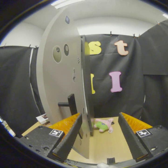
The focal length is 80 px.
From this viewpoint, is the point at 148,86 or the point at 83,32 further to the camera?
the point at 83,32

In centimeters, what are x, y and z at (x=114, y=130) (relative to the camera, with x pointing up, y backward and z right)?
(-56.2, -59.2, 28.7)

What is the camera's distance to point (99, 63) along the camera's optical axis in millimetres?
906

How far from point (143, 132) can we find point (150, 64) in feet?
2.993

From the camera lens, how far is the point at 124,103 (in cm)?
89.1

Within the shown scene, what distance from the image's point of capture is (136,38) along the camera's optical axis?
72.3cm

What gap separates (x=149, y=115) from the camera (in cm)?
61.5

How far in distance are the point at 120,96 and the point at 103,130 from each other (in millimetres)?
555

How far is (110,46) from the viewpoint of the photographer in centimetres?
85.5

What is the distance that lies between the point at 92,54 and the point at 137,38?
2.560 ft

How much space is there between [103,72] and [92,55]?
0.961 feet

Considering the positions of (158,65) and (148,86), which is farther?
(148,86)

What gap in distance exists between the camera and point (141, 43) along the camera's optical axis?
0.653m

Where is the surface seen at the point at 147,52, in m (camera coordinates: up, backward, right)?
(0.470, -0.592, 0.745)

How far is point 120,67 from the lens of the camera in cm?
84.9

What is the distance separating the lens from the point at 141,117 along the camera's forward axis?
30.02 inches
